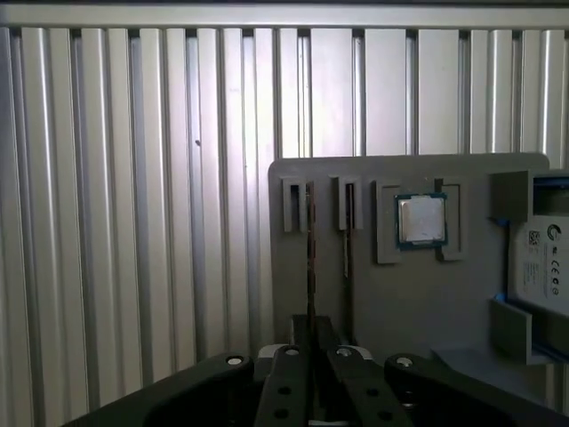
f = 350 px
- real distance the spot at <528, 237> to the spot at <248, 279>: 19 cm.
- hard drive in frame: Yes.
